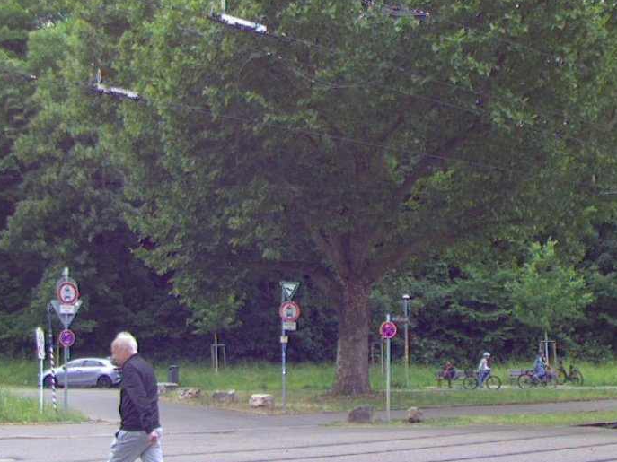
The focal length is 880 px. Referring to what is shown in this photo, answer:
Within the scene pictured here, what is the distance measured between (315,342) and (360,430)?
1348 inches

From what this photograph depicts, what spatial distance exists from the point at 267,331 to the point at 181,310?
5.36 m

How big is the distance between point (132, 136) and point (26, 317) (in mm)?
20012

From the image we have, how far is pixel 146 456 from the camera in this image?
7624 millimetres

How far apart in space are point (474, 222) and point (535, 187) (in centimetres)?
259

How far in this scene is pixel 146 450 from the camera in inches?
302

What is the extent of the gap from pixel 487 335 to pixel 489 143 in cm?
2384

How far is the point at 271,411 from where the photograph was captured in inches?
943

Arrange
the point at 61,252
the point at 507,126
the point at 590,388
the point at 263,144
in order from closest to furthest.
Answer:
the point at 263,144 < the point at 507,126 < the point at 590,388 < the point at 61,252

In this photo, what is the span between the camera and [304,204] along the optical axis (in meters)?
28.0

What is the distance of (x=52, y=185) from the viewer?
159ft

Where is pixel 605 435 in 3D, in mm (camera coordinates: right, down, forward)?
(5435, 3643, 16682)

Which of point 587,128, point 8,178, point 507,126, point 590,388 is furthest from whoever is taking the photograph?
point 8,178

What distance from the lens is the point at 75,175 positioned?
45.1 meters

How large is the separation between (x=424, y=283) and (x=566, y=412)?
28.6 m

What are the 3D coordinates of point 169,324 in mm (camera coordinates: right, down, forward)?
(-8014, 5151, 49889)

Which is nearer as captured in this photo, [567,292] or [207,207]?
[207,207]

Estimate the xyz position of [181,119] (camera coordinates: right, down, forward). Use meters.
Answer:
(-3.55, -2.96, 24.70)

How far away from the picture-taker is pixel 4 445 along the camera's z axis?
14.2 m

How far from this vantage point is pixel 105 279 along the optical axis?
47.0 meters

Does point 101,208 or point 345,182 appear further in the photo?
point 101,208

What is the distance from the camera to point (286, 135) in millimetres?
27118

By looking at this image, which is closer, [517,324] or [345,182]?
[345,182]
